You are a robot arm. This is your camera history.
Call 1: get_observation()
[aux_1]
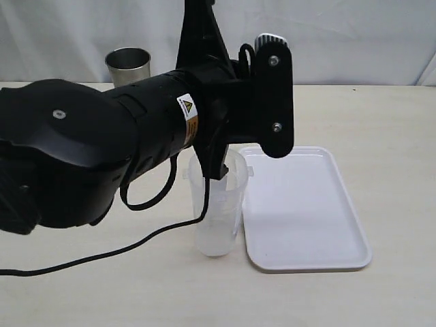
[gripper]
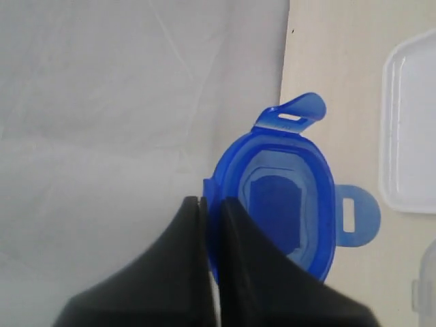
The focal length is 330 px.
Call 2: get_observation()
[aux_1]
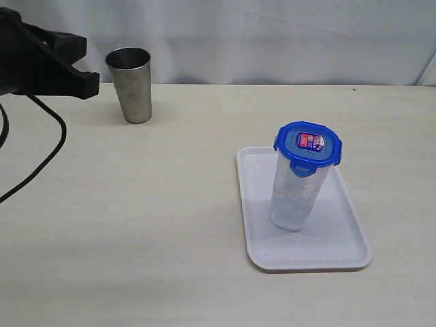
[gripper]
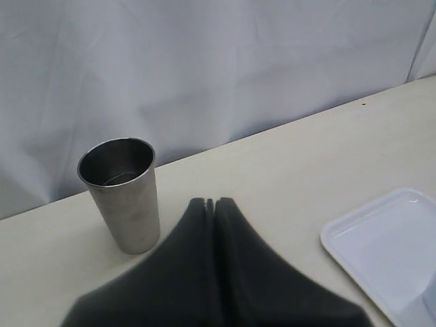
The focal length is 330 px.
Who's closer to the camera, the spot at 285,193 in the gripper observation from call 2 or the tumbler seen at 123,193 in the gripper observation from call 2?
The tumbler seen at 123,193 in the gripper observation from call 2.

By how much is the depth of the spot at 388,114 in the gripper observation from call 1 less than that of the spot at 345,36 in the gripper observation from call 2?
9.9 in.

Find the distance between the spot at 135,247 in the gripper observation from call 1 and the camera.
Roughly 20.7 in.

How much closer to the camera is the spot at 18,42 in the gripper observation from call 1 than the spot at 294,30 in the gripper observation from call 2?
3.8 in.

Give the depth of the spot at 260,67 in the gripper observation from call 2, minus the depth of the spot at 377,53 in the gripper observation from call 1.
6.5 in.

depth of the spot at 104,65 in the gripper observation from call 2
Roughly 18.8 in.

